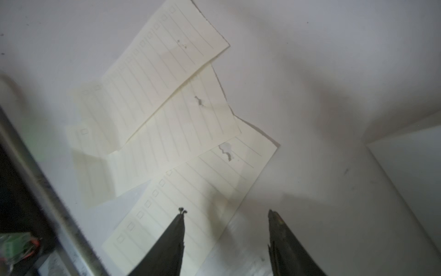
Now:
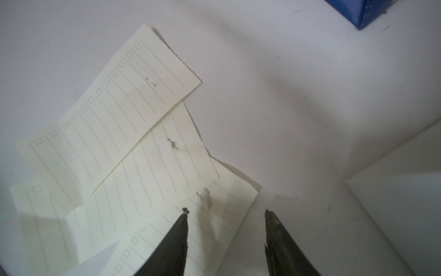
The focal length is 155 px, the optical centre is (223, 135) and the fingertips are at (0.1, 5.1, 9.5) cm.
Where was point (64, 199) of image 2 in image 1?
[105, 142]
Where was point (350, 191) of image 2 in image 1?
[371, 154]
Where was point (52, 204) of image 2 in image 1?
[96, 145]
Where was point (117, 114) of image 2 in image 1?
[151, 72]
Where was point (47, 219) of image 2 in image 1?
[92, 157]
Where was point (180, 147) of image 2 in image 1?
[206, 105]
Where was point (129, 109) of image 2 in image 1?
[161, 69]
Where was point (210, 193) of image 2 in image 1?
[232, 147]
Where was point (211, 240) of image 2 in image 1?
[230, 188]
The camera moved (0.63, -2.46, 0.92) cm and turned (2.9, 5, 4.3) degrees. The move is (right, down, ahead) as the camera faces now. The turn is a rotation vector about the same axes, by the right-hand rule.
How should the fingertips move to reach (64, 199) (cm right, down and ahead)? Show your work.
Match in image 1: (105, 142)
Lens distortion: small, but non-square pixels can throw off triangulation
Estimated depth ≈ 12.1 cm
Right of the camera ≈ -12.6 cm
Down from the camera ≈ 4.7 cm
Offset = (right, down, depth) - fingertips = (-12.6, 4.7, 12.1) - (0.1, 5.1, 9.5) = (-12.7, -0.4, 2.6) cm
Would closing now pinch that exact spot? no
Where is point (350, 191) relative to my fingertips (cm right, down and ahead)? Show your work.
Match in image 1: (371, 154)
Lens distortion: small
Corrected for the turn = (371, 154) rotated by (-2.9, -5, -4.3) degrees = (349, 150)
Disparity in y = 150 - 191 = -41 px
Pixels from centre = 150 - 135 = 15 px
Depth = (focal length × move down - pixels from centre × move ahead) / disparity = (155 × (-2.46) - 15 × 0.92) / (-41) = (-381.3 - 13.8) / (-41) = -395.1 / (-41) = 9.6 cm
Right of the camera ≈ 7.9 cm
Down from the camera ≈ 3.3 cm
Offset = (right, down, depth) - fingertips = (7.9, 3.3, 9.6) - (0.1, 5.1, 9.5) = (7.8, -1.8, 0.1) cm
Would closing now pinch that exact spot? no
